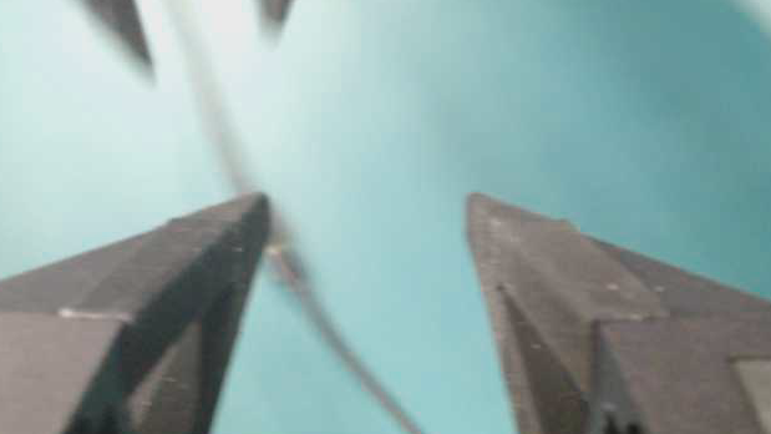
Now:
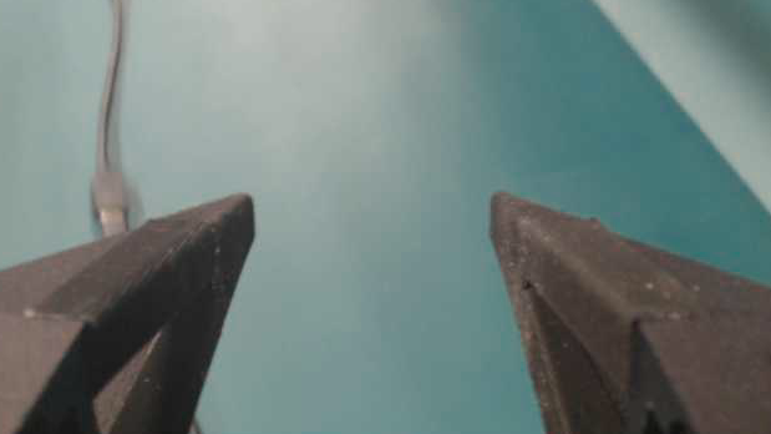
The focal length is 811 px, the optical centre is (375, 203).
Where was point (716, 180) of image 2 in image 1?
out of view
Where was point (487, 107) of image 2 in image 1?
[594, 60]
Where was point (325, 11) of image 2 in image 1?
out of view
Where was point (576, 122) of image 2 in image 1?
[684, 67]
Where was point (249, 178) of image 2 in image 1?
[385, 179]
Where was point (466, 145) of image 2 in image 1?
[585, 108]
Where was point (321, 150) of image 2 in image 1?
[446, 134]
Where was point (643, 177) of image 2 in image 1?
[761, 123]
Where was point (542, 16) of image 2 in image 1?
out of view
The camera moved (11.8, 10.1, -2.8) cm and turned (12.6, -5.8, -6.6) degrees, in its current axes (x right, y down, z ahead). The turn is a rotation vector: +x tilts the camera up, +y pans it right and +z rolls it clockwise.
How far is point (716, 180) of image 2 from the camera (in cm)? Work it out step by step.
Same point in image 1: out of view, so can't triangulate
Estimated depth ≈ 48.8 cm
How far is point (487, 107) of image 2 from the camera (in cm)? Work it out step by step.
Same point in image 1: (594, 60)
Lens distortion: small
Corrected for the turn = (594, 60) rotated by (-12.6, 5.8, 6.6) degrees = (687, 269)
Shift in x = 687 - 487 = 200 px
Pixels from centre = 687 - 375 = 312 px
Depth = (focal length * move right - pixels from centre * move ahead) / shift = (811 * 11.8 - 312 * (-2.8)) / 200 = (9569.8 - (-873.6)) / 200 = 10443.4 / 200 = 52.2 cm
